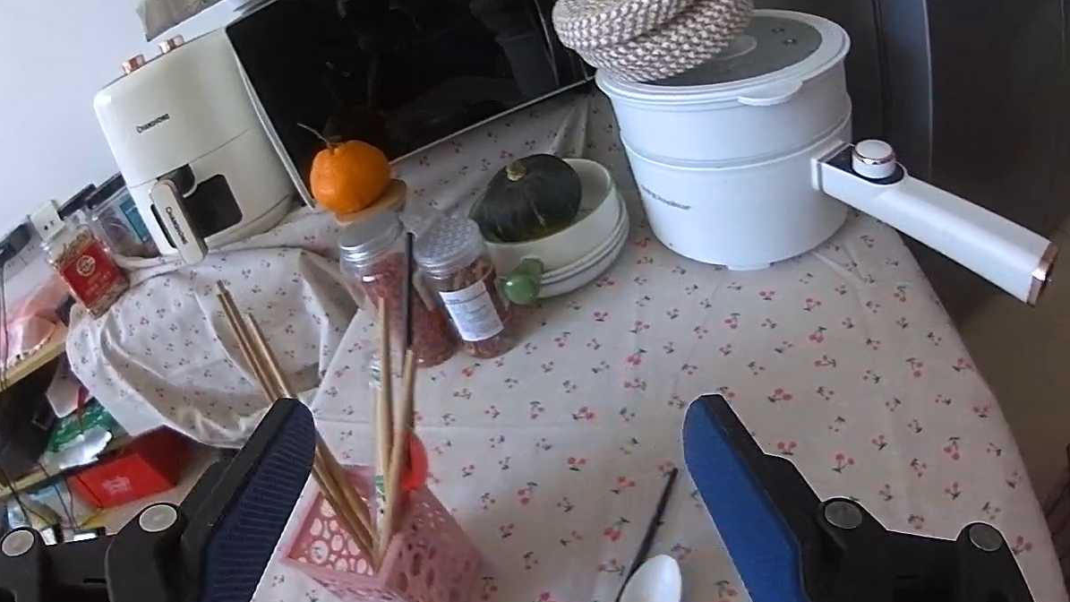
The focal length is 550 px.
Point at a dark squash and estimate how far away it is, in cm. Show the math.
Location: (535, 198)
Opposite edges: (512, 162), (540, 237)
Size in the image = √((540 − 512)² + (237 − 162)²) = 80 px
Actual size ≈ 7.9 cm
Distance from the camera = focal length × actual size ÷ size in the image = 550 × 7.9 ÷ 80 = 54.3 cm
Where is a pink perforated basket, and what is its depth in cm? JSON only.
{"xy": [425, 579], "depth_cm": 27.4}
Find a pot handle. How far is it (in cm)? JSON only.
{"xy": [774, 93], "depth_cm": 34.5}
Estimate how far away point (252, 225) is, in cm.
70.0
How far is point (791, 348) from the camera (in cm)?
38.2
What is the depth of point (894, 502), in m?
0.248
